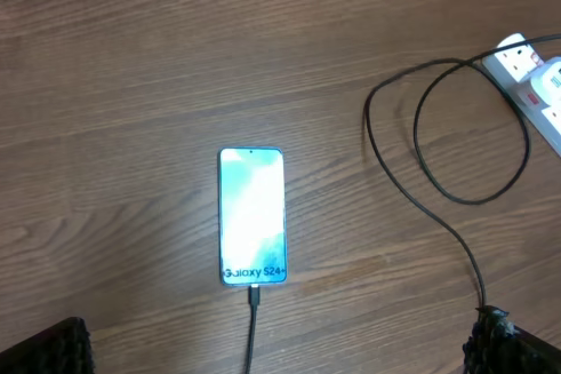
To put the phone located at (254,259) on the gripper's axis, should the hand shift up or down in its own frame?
down
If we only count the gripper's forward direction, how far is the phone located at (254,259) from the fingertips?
28.3 cm
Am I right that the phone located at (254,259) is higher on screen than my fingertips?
yes
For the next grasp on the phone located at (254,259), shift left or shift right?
left
